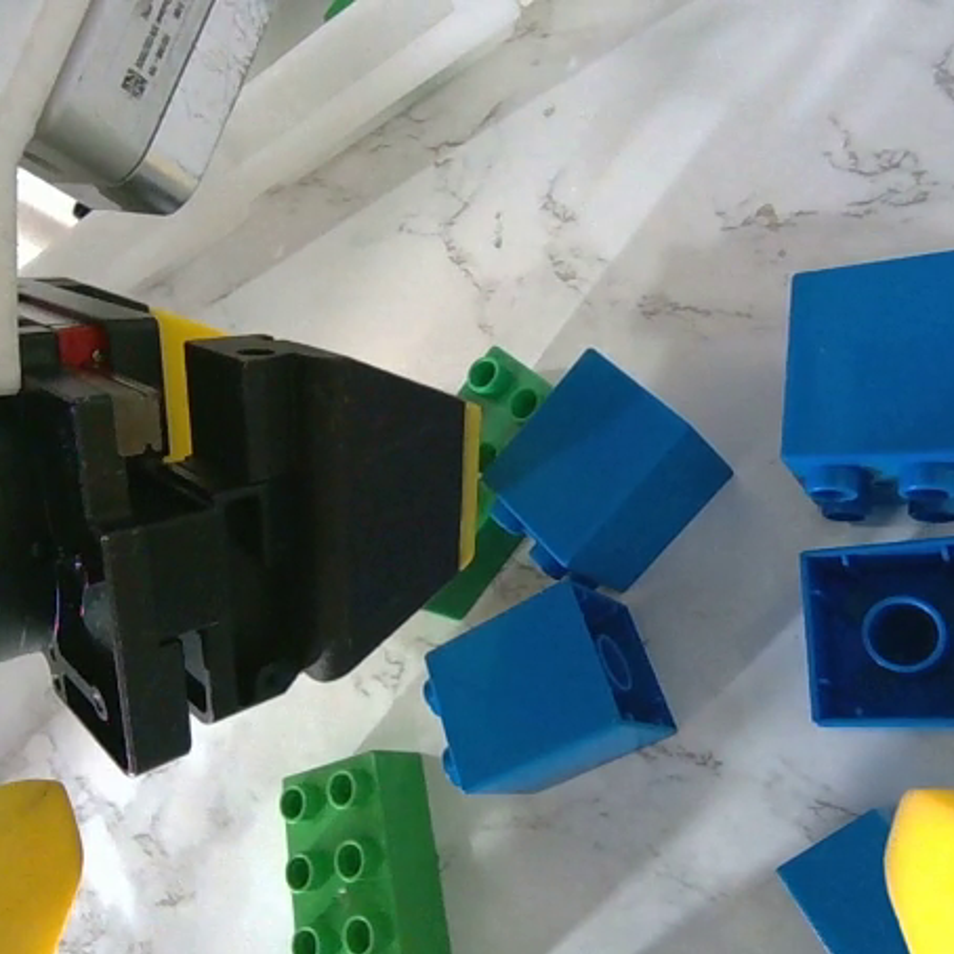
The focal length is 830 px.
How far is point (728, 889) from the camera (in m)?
0.166
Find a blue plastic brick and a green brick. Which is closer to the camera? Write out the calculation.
Blue plastic brick: pixel (883, 335), depth ≈ 14.7 cm
Green brick: pixel (368, 915), depth ≈ 18.4 cm
Compare the depths: 14.7 < 18.4
Closer to the camera: blue plastic brick
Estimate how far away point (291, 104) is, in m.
0.257
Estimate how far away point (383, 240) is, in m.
0.276
